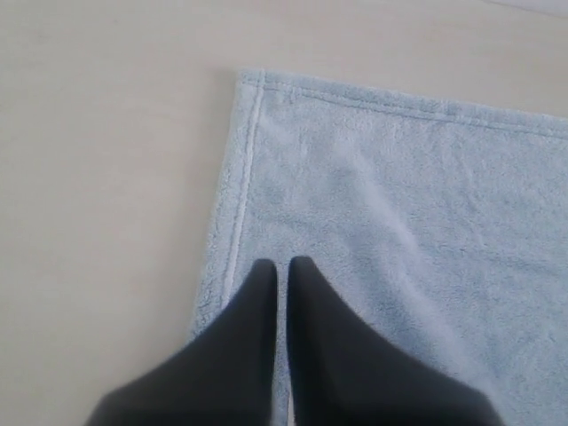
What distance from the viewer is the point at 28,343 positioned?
0.858ft

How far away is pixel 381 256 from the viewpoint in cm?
30.6

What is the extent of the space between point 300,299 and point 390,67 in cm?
36.2

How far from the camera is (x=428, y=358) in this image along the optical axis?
273mm

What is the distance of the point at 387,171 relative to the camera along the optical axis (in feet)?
1.130

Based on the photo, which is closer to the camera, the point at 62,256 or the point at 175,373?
the point at 175,373

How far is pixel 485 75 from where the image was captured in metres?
0.416

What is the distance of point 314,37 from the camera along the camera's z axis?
0.424 metres

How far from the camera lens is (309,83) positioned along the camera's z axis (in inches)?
15.15

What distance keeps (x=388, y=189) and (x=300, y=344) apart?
260 millimetres

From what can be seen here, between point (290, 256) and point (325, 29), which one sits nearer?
point (290, 256)

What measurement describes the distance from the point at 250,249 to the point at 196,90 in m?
0.156

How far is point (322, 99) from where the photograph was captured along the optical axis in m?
0.378

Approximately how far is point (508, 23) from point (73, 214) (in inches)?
17.94

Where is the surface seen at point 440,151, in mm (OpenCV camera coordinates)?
(130, -35, 361)

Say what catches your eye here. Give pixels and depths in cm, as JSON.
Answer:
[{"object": "towel", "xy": [399, 204], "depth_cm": 33.0}, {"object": "table", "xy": [97, 177], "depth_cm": 32.4}]

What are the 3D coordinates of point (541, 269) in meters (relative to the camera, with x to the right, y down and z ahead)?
(0.184, 0.054, 0.313)
